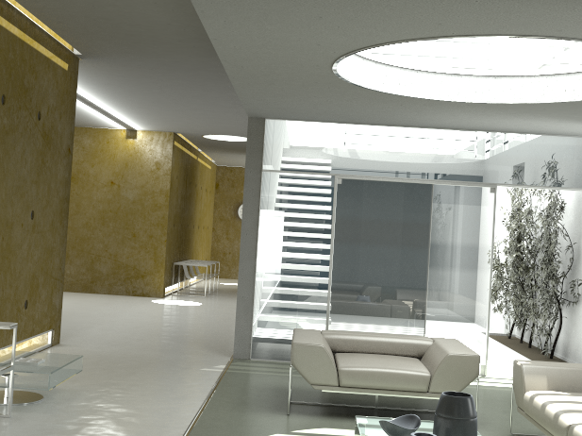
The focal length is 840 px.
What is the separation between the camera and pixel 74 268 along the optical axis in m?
16.5

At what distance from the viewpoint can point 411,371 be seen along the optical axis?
21.5 ft

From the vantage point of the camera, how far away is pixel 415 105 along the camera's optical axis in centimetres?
787

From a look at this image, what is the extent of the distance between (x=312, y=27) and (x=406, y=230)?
4.46m

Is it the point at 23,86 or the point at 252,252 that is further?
the point at 252,252

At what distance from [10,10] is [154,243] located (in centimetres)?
941

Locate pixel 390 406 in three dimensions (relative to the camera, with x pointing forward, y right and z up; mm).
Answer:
(7195, 848, -1612)

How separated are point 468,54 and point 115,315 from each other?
7.85 metres

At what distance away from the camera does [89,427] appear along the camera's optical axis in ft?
19.0

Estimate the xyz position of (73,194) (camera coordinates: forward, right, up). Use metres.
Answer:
(16.58, -4.33, 0.46)

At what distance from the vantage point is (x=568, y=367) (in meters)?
6.15

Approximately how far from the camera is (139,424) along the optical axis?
5.96m

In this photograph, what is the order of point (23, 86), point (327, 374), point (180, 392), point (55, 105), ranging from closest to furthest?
point (327, 374), point (180, 392), point (23, 86), point (55, 105)

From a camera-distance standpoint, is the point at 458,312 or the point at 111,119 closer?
the point at 458,312

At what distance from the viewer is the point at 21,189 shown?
7992 millimetres

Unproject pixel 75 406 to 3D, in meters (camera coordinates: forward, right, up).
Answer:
(6.41, -1.65, -1.44)

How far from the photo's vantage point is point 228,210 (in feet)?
80.3

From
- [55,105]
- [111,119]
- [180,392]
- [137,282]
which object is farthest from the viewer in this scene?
[137,282]

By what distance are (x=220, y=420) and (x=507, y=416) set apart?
2.49 meters

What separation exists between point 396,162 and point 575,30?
451 cm

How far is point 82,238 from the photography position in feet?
54.3

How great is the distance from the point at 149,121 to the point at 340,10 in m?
10.8

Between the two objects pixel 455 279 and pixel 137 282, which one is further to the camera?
pixel 137 282
